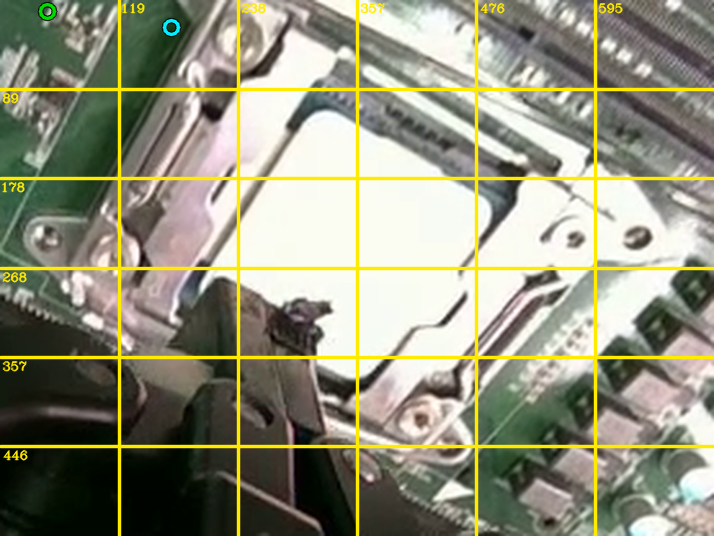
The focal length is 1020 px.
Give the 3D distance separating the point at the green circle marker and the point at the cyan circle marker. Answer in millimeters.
21 mm
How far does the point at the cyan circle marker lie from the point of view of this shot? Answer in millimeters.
176 mm
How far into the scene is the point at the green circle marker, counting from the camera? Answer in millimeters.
172 mm
